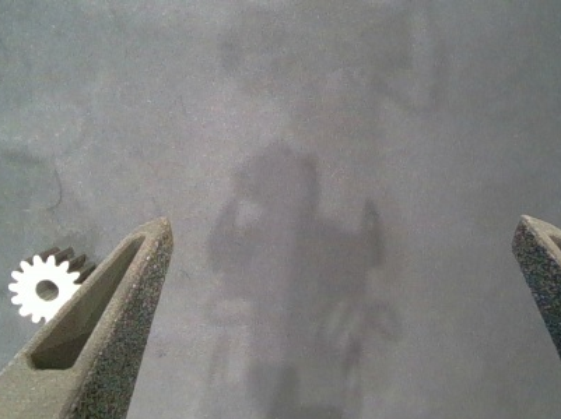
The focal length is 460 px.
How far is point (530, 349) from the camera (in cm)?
37.7
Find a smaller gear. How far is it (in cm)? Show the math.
Position in the image: (51, 274)
Opposite edges: (20, 305), (73, 252)
Size in pixels = √((73 - 20)² + (305 - 252)²) = 75 px
True size ≈ 5.0 cm
Depth = focal length · true size / size in pixels = 460 · 5.0 / 75 = 30.7 cm
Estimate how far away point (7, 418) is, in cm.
6.7
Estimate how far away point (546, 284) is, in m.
0.11
